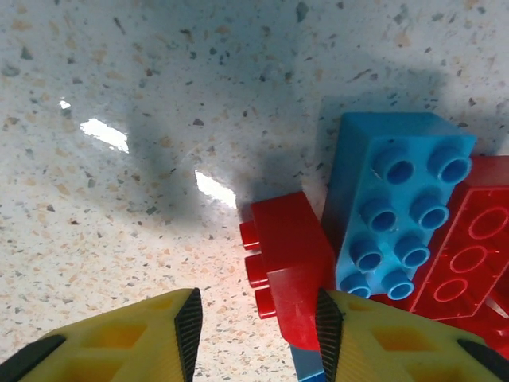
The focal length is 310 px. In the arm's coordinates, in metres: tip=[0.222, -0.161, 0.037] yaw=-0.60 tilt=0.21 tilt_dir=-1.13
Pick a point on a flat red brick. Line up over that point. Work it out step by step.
Flat red brick: pixel (469, 263)
Going straight down, the gripper lands at: (257, 299)
Gap right in the image: about 0.077 m
Gap up in the image: about -0.002 m
Image right, in the arm's axes = (cos(yaw), sin(yaw)) = (cos(-0.60), sin(-0.60)) = (0.825, -0.565)
Image up, in the arm's axes = (-sin(yaw), cos(yaw)) = (0.565, 0.825)
Move = gap right * image right + gap up * image up = 0.077 * (0.825, -0.565) + (-0.002) * (0.565, 0.825) = (0.062, -0.045) m
New position = tip + move = (0.222, -0.161) + (0.062, -0.045) = (0.284, -0.206) m
Distance to move = sqrt(0.062^2 + (-0.045)^2) = 0.077 m
Lined up to begin with (within 0.02 m)? 0.077 >= 0.02, so no
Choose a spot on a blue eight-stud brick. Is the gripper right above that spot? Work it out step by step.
Blue eight-stud brick: pixel (398, 207)
Going straight down, the gripper lands at: (257, 299)
Gap right in the image: about 0.044 m
Gap up in the image: about 0.025 m
Image right, in the arm's axes = (cos(yaw), sin(yaw)) = (cos(-0.60), sin(-0.60)) = (0.825, -0.565)
Image up, in the arm's axes = (-sin(yaw), cos(yaw)) = (0.565, 0.825)
Move = gap right * image right + gap up * image up = 0.044 * (0.825, -0.565) + 0.025 * (0.565, 0.825) = (0.050, -0.004) m
New position = tip + move = (0.222, -0.161) + (0.050, -0.004) = (0.272, -0.165) m
Distance to move = sqrt(0.050^2 + (-0.004)^2) = 0.050 m
Lined up (within 0.02 m)? 0.050 >= 0.02, so no
